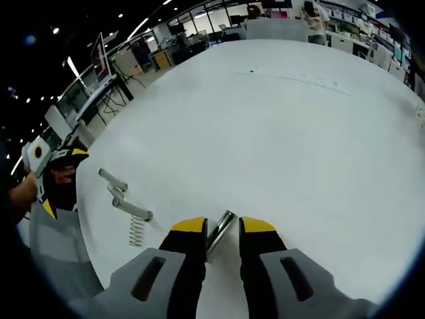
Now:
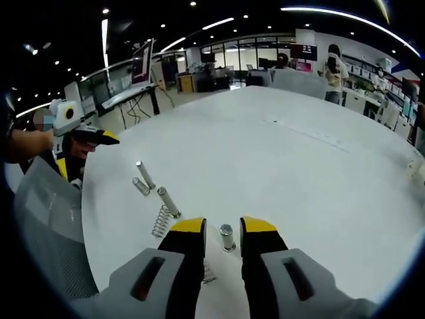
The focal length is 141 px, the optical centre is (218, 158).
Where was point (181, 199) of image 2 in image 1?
[154, 195]
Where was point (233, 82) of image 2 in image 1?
[209, 45]
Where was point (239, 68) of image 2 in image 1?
[212, 31]
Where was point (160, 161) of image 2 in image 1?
[132, 155]
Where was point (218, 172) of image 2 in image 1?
[190, 151]
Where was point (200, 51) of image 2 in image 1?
[167, 25]
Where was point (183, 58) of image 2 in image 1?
[152, 38]
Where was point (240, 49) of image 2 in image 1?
[208, 12]
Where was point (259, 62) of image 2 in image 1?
[232, 19]
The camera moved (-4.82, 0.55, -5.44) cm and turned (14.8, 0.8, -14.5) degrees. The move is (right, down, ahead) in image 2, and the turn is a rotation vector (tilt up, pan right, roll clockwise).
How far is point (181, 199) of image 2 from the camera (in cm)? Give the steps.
In image 1: (154, 195)
Lens distortion: too large to triangulate
Depth ≈ 21.6 cm
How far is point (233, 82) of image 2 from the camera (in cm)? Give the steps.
In image 1: (209, 45)
Lens distortion: too large to triangulate
Depth ≈ 531.0 cm
